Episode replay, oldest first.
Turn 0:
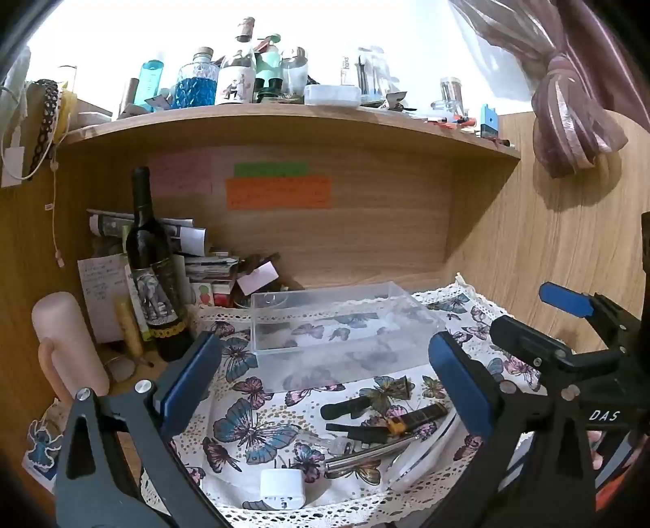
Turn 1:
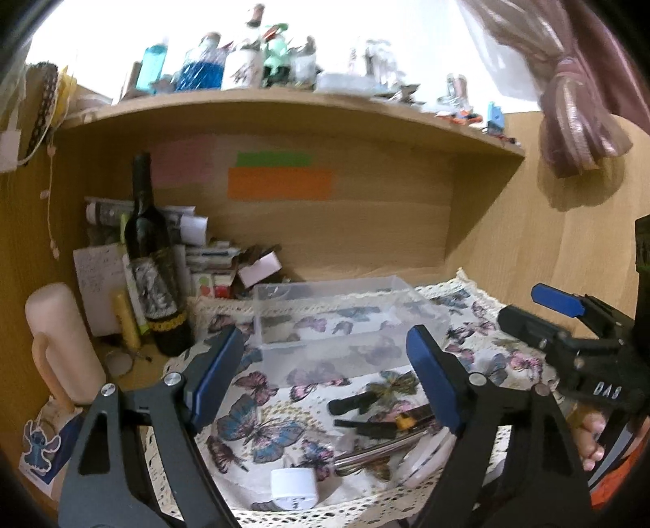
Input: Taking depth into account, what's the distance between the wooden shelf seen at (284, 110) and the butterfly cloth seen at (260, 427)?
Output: roughly 14.3 inches
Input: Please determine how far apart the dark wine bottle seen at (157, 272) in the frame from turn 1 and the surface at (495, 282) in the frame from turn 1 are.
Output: Roughly 23.9 inches in a straight line.
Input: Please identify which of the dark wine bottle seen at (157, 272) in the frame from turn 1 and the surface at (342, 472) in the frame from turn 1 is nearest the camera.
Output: Closer: the surface at (342, 472) in the frame from turn 1
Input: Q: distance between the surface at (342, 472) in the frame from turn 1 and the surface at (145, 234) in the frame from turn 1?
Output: Just about 13.7 inches.
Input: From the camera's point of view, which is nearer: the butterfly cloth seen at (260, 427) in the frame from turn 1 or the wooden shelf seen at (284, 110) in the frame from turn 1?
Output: That would be the butterfly cloth.
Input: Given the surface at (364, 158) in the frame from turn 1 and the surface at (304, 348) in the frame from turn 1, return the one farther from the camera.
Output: It would be the surface at (364, 158) in the frame from turn 1.
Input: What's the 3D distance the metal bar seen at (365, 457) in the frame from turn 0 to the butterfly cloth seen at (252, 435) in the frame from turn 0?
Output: Straight line: 4.8 inches.
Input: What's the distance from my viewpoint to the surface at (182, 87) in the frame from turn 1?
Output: That's 8.3 inches.
